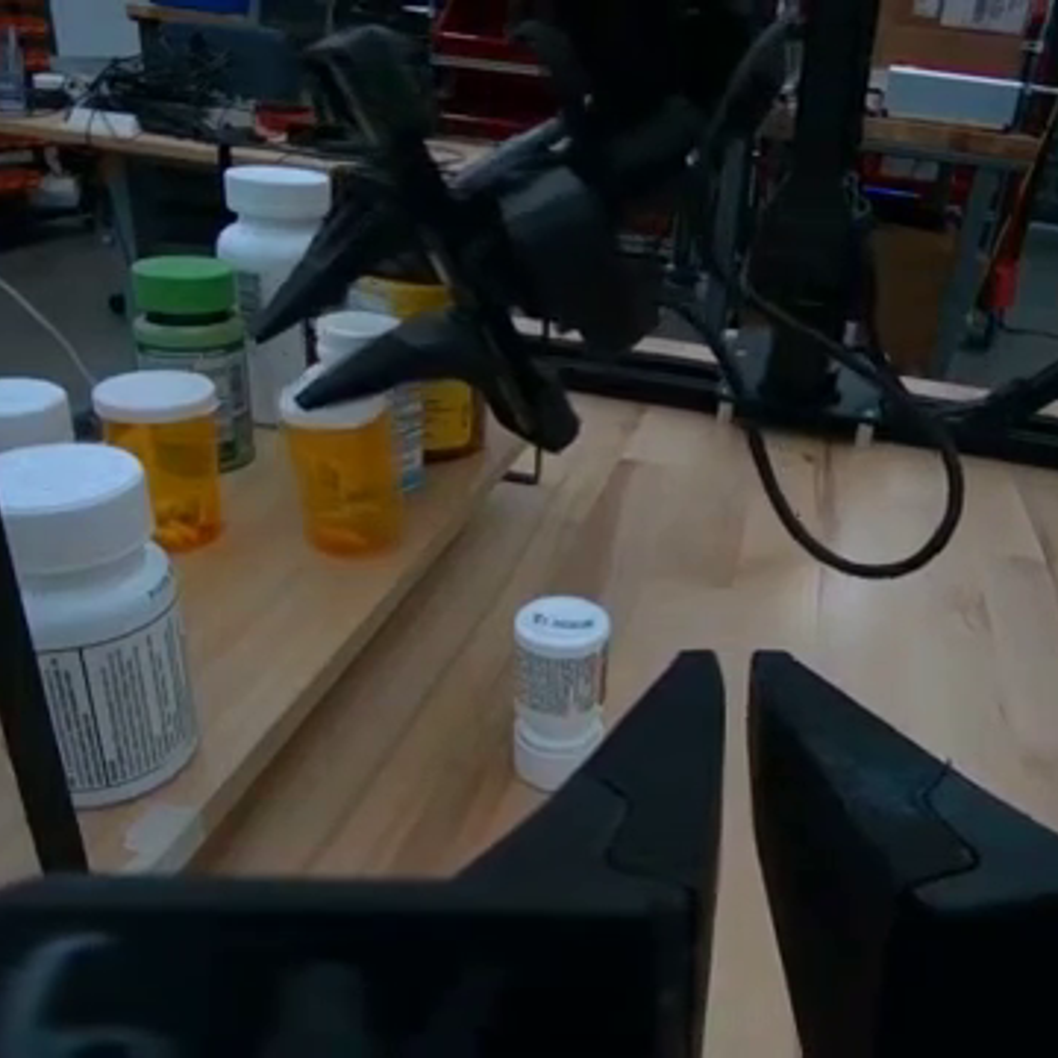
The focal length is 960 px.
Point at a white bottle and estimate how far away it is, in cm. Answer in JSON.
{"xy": [72, 486], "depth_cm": 24.3}
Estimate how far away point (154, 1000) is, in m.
0.034
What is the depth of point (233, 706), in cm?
31.9
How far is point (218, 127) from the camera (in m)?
2.348
